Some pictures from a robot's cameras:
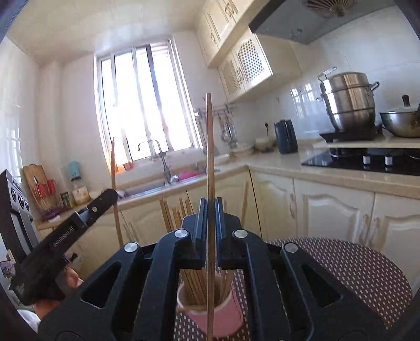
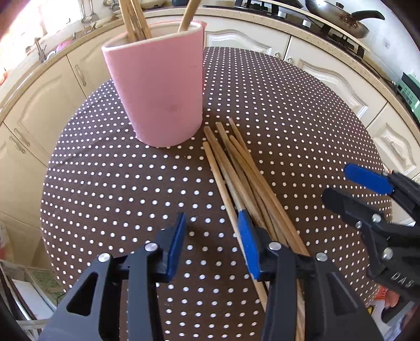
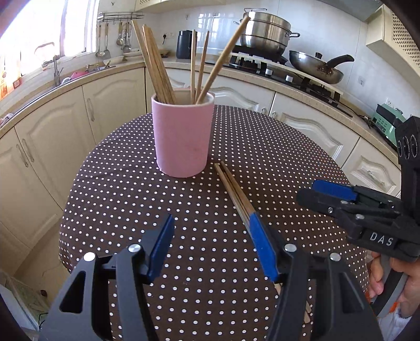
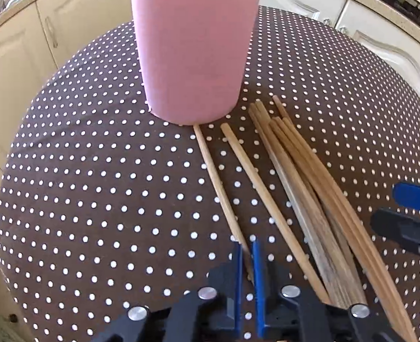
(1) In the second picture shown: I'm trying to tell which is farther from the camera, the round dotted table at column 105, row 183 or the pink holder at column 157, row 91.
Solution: the round dotted table
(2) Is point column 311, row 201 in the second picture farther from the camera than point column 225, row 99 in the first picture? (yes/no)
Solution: no
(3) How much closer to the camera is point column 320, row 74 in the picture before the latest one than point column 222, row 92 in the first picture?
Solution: 1.0 metres
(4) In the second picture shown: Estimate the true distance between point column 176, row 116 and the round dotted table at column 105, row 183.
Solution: 0.1 metres
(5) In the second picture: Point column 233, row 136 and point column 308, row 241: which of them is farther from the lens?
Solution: point column 233, row 136
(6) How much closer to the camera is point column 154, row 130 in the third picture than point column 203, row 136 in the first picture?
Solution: 1.3 metres
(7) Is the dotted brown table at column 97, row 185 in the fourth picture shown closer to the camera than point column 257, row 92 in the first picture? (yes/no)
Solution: yes
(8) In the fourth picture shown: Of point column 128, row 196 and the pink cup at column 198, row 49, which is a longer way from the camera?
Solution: point column 128, row 196
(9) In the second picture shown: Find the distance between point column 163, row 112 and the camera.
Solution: 0.1 metres
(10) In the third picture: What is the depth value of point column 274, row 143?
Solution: 0.3 metres
